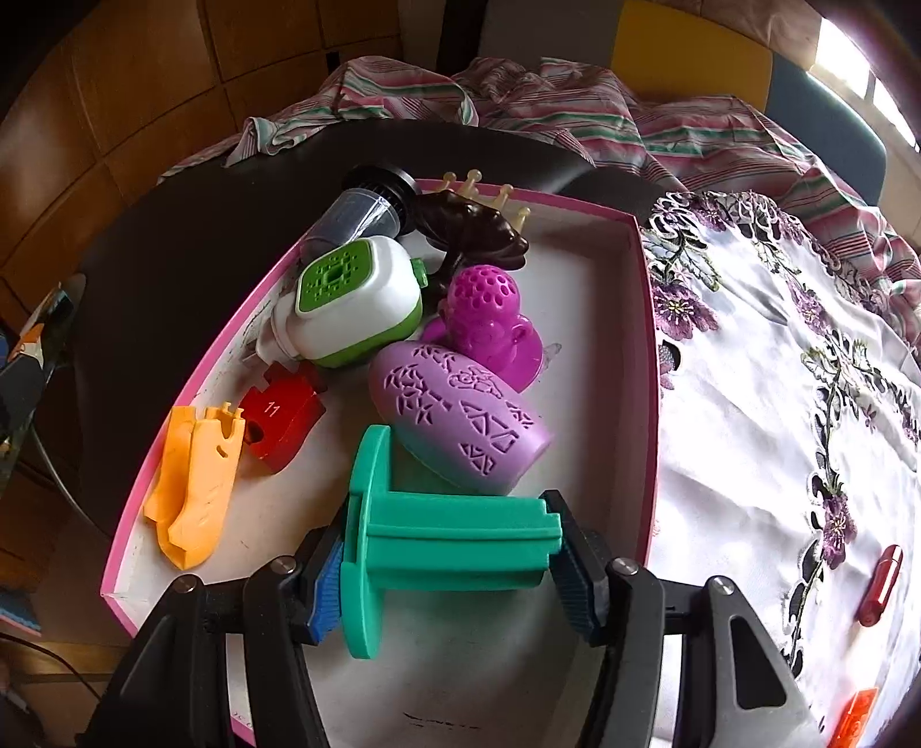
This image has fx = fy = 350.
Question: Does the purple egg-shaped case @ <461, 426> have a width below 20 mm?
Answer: No

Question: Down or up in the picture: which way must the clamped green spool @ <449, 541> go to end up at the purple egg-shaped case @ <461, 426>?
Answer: Up

